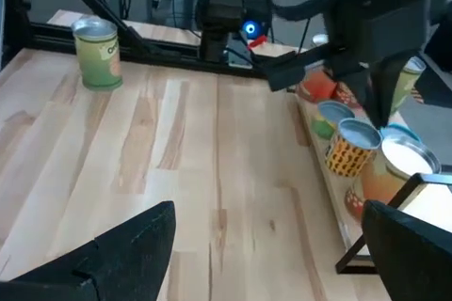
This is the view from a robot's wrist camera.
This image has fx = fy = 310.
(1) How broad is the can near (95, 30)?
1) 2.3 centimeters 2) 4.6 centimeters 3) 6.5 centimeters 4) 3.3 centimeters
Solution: 3
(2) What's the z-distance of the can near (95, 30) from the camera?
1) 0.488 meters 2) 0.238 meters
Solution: 1
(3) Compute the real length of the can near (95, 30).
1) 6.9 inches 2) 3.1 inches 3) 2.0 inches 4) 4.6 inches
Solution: 4
